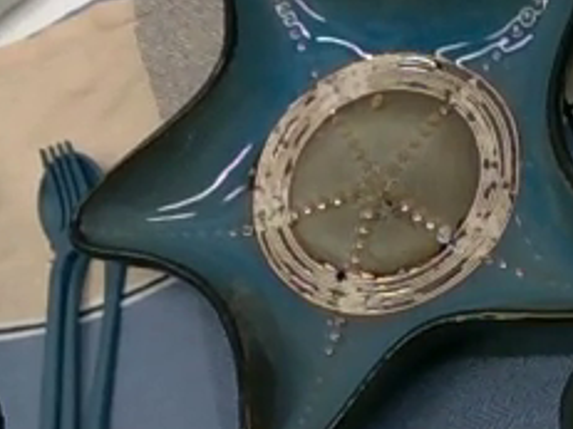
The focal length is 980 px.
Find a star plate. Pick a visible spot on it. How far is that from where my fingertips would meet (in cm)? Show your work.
Where the fingertips would meet: at (278, 402), depth ≈ 14.9 cm
Star plate: at (365, 187), depth ≈ 36.8 cm
Forward = object depth − fingertip depth = 36.8 − 14.9 = 21.9 cm
Right of the fingertips ≈ 2.5 cm
Down from the fingertips ≈ -5.2 cm
Straight-line distance = √(forward² + right² + down²) = √(21.9² + 2.5² + (-5.2)²) = 22.6 cm
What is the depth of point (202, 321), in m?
0.383
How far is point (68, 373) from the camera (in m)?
0.396
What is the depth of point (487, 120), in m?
0.354
